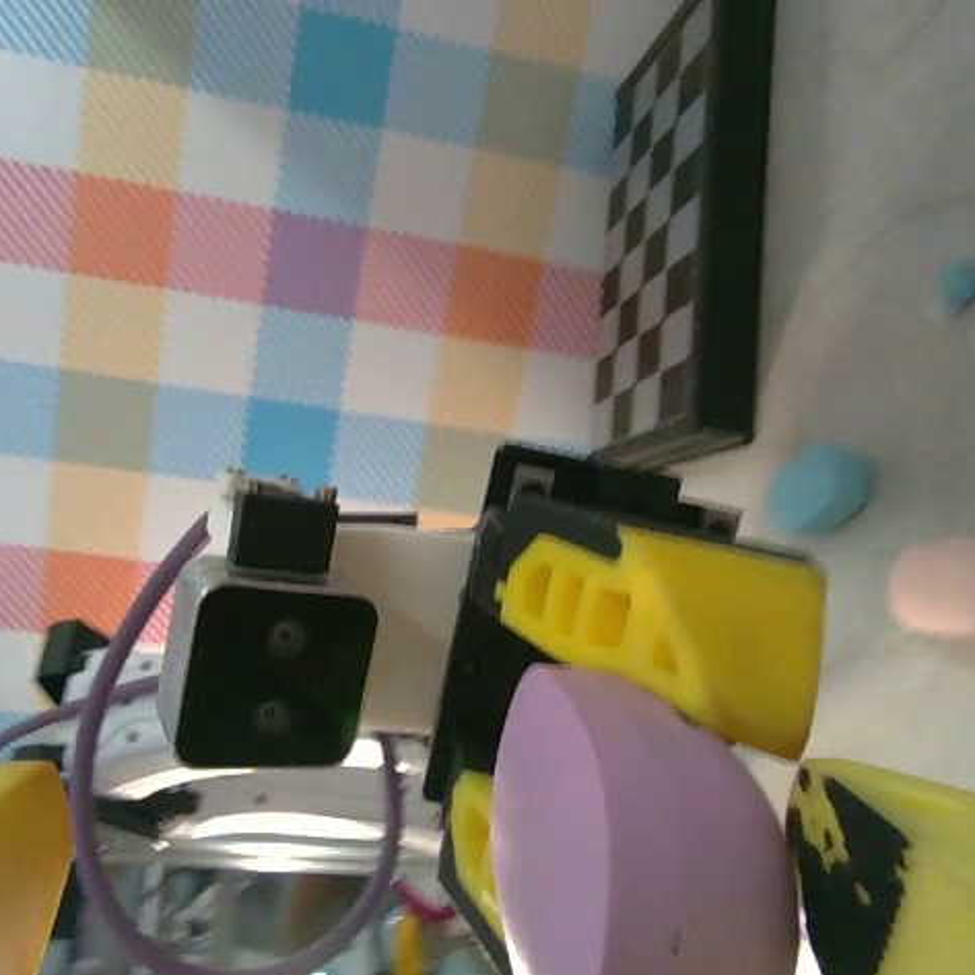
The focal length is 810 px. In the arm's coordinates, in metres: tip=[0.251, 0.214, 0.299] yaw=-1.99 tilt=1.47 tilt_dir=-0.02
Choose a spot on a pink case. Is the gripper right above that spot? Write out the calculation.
Pink case: at (967, 586)
Going straight down, the gripper lands at: (574, 815)
Offset right in the image ≈ -0.122 m, after correcting for the viewing angle (in raw pixels, the point is right of the landing spot)
Offset up in the image ≈ 0.151 m
Image right, in the arm's axes = (cos(yaw), sin(yaw)) = (cos(-1.99), sin(-1.99)) = (-0.407, -0.913)
Image up, in the arm's axes = (-sin(yaw), cos(yaw)) = (0.913, -0.407)
Move = offset right · image right + offset up · image up = -0.122 · (-0.407, -0.913) + 0.151 · (0.913, -0.407) = (0.188, 0.050) m
New position = tip + move = (0.251, 0.214) + (0.188, 0.050) = (0.439, 0.264) m
Length of the move = √(0.188² + 0.050²) = 0.195 m
Lined up (within 0.02 m)? 0.195 ≥ 0.02, so no
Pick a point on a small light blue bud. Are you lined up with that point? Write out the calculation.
Small light blue bud: at (959, 283)
Going straight down, the gripper lands at: (574, 815)
Offset right in the image ≈ -0.062 m, after correcting for the viewing angle (in raw pixels, the point is right of the landing spot)
Offset up in the image ≈ 0.284 m
Image right, in the arm's axes = (cos(yaw), sin(yaw)) = (cos(-1.99), sin(-1.99)) = (-0.407, -0.913)
Image up, in the arm's axes = (-sin(yaw), cos(yaw)) = (0.913, -0.407)
Move = offset right · image right + offset up · image up = -0.062 · (-0.407, -0.913) + 0.284 · (0.913, -0.407) = (0.285, -0.059) m
New position = tip + move = (0.251, 0.214) + (0.285, -0.059) = (0.536, 0.155) m
Length of the move = √(0.285² + (-0.059)²) = 0.291 m
Lined up (within 0.02 m)? 0.291 ≥ 0.02, so no
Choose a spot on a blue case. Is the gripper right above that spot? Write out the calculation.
Blue case: at (821, 489)
Going straight down, the gripper lands at: (574, 815)
Offset right in the image ≈ -0.172 m, after correcting for the viewing angle (in raw pixels, the point is right of the landing spot)
Offset up in the image ≈ 0.246 m
Image right, in the arm's axes = (cos(yaw), sin(yaw)) = (cos(-1.99), sin(-1.99)) = (-0.407, -0.913)
Image up, in the arm's axes = (-sin(yaw), cos(yaw)) = (0.913, -0.407)
Move = offset right · image right + offset up · image up = -0.172 · (-0.407, -0.913) + 0.246 · (0.913, -0.407) = (0.295, 0.057) m
New position = tip + move = (0.251, 0.214) + (0.295, 0.057) = (0.546, 0.271) m
Length of the move = √(0.295² + 0.057²) = 0.300 m
Lined up (within 0.02 m)? 0.300 ≥ 0.02, so no
